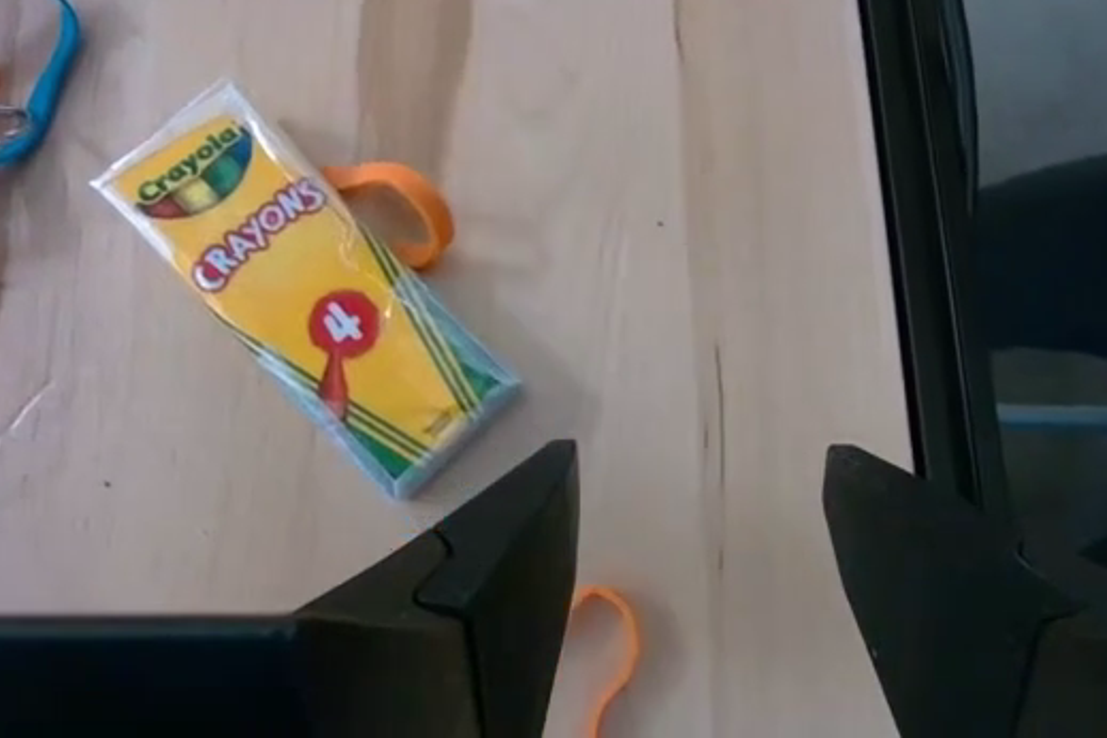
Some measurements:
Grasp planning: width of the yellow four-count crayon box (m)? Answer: 0.036 metres
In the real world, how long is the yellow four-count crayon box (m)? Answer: 0.098 metres
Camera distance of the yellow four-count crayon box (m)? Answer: 0.148 metres
